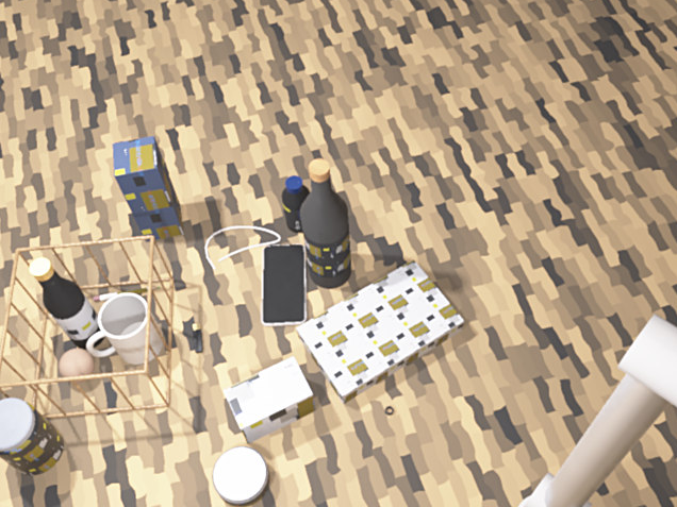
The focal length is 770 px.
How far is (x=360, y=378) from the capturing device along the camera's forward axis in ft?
4.030

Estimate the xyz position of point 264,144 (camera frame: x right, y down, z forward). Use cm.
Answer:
(-14.8, -21.9, 153.6)

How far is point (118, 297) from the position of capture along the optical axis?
1253 millimetres

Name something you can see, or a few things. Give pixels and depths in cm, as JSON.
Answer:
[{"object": "jar", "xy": [21, 436], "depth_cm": 110.5}, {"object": "bottle", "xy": [326, 230], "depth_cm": 119.8}, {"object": "can", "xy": [241, 476], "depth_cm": 115.9}, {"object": "box", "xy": [270, 400], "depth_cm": 117.6}]

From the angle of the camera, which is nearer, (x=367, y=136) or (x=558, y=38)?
(x=367, y=136)

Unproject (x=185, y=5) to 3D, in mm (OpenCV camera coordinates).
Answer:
(-351, -570, 1759)

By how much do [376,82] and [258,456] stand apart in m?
0.819

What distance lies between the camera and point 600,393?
48.76 inches

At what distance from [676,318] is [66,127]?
1.217m

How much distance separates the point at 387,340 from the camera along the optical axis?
1261mm

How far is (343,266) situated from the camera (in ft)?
4.296

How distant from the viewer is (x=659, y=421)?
121.1 cm

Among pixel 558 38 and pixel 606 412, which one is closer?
pixel 606 412

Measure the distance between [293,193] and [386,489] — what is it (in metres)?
0.510

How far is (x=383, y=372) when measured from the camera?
1.241 metres

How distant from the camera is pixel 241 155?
1523mm

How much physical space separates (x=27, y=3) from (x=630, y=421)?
1625 mm
